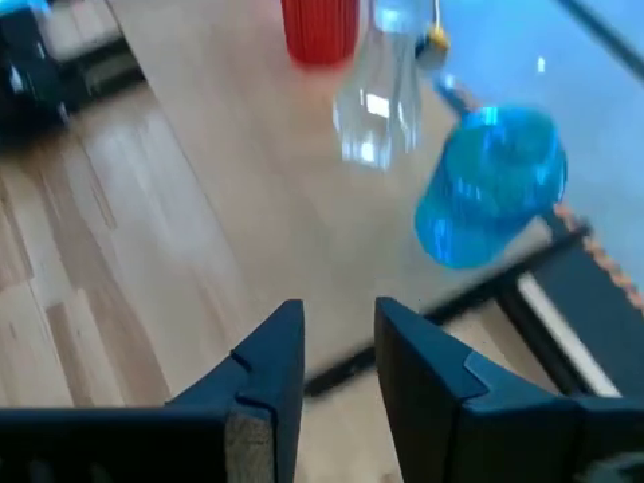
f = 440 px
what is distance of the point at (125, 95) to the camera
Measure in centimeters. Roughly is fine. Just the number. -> 53
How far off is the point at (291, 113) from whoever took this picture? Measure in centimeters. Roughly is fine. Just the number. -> 34
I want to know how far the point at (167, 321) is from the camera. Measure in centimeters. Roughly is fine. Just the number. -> 43
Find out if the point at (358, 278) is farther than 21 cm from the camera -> yes
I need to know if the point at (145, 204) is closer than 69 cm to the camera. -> yes
